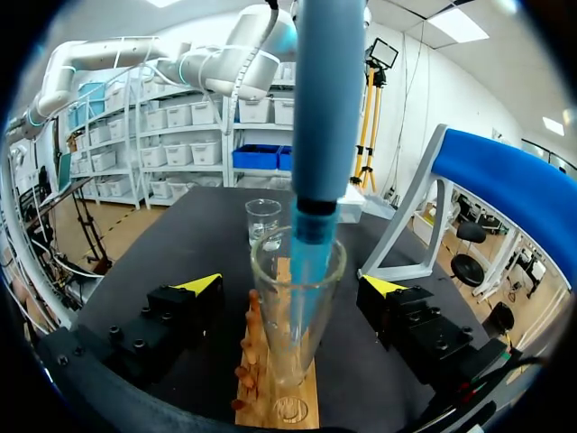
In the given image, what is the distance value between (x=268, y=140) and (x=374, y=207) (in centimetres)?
189.6

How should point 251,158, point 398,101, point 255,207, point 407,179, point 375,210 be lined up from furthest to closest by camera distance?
1. point 407,179
2. point 398,101
3. point 251,158
4. point 375,210
5. point 255,207

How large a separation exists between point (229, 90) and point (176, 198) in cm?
205.2

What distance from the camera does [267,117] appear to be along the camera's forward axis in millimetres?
1535

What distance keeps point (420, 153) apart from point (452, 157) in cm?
268.9

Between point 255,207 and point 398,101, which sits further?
point 398,101

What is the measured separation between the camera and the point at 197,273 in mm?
281

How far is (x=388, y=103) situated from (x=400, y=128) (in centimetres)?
37.3

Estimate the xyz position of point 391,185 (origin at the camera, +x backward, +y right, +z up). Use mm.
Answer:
(-2358, 1368, 354)

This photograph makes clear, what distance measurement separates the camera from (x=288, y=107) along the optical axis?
1431 mm

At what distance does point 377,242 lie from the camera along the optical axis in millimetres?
402

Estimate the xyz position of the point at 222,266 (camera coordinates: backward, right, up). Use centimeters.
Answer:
(-30.6, -12.2, -9.6)

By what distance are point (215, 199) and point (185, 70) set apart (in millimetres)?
379

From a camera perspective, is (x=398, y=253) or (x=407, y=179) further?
(x=407, y=179)

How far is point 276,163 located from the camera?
5.511ft

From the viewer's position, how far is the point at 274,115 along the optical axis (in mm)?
1613

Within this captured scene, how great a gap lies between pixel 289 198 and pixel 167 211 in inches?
14.74

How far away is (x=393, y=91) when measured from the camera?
181.2cm

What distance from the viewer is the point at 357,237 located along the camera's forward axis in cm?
41.6

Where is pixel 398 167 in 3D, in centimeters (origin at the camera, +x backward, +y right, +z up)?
(-226.6, 144.0, 59.6)

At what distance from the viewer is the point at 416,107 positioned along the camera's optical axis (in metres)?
1.888

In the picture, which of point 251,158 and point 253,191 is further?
point 251,158

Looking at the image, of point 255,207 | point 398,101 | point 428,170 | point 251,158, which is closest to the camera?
point 428,170
